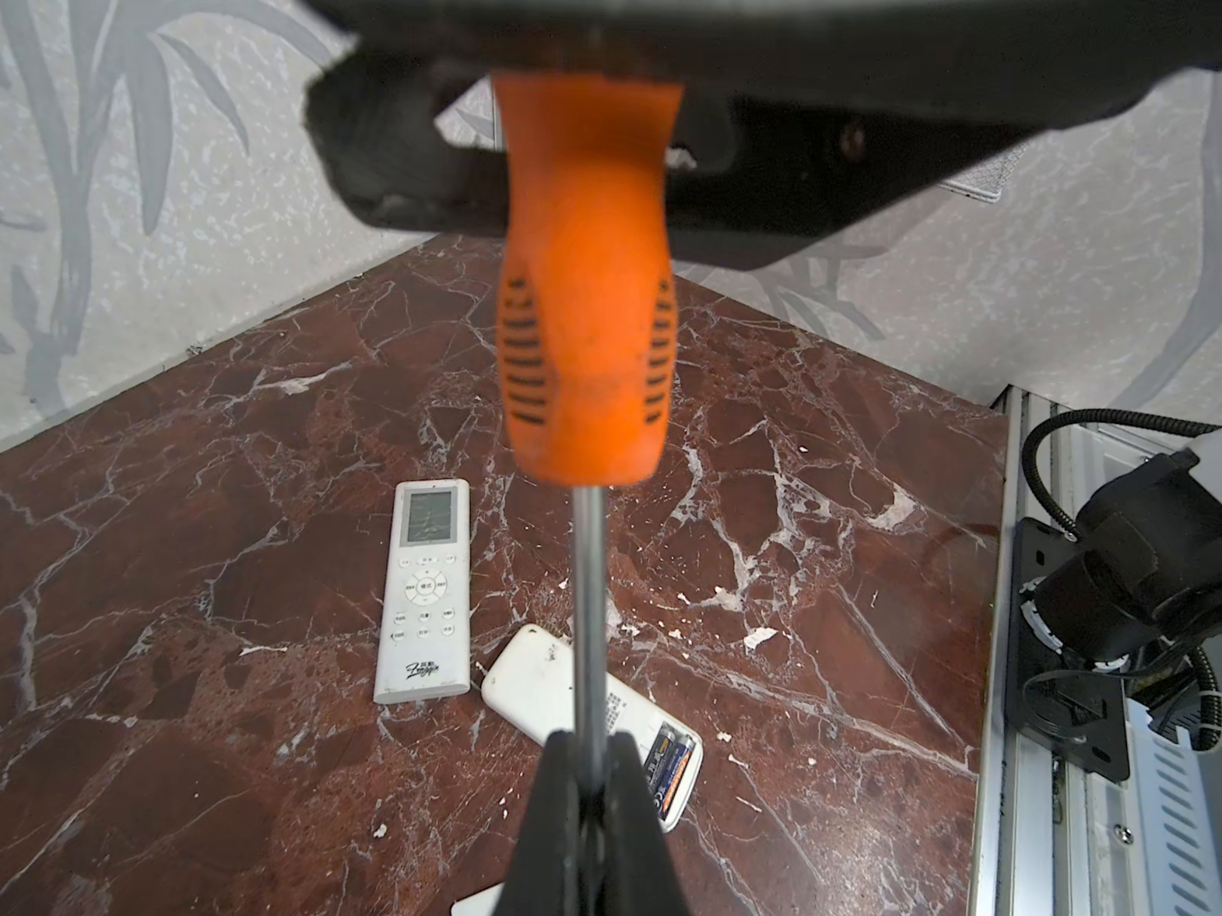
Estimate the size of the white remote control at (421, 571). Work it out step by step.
True size ≈ 15.4 cm
Edges: (421, 481), (421, 699)
Size in the image = 699 − 481 = 218 px
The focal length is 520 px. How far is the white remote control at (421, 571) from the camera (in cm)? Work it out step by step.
Depth = focal length × true size ÷ size in the image = 520 × 15.4 ÷ 218 = 36.7 cm
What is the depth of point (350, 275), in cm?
62.1
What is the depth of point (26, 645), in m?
0.321
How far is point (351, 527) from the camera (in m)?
0.398
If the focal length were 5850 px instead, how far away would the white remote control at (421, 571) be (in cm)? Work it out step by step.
Depth = focal length × true size ÷ size in the image = 5850 × 15.4 ÷ 218 = 413.3 cm
